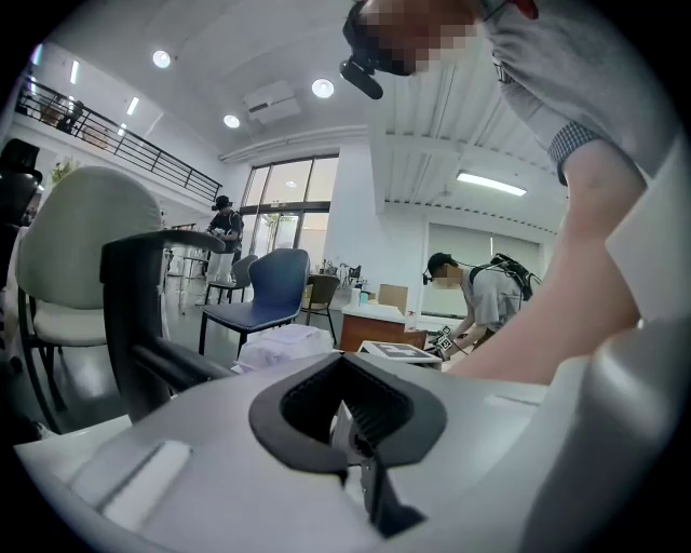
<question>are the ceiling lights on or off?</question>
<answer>the ceiling lights are on.</answer>
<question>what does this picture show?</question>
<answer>it shows a fisheye view of an indoor workspace with people wearing head gear, some chairs, and a dark gripper-like part up close.</answer>
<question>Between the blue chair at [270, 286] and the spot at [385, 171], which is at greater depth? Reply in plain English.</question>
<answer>Depth comparison of the blue chair at [270, 286] and the spot at [385, 171]: the farther is the spot at [385, 171].</answer>
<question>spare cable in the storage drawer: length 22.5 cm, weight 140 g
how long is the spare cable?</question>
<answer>the spare cable is 22.5 cm long.</answer>
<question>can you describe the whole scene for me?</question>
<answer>it's a wide fisheye view of a bright, high-ceilinged room with white walls, several chairs and a railed balcony on the upper left. a person with a blurred face leans in at the top right wearing a head-mounted device, and another person with a backpack bends over in the background. a dark gripper-like part sits at the bottom of the view.</answer>
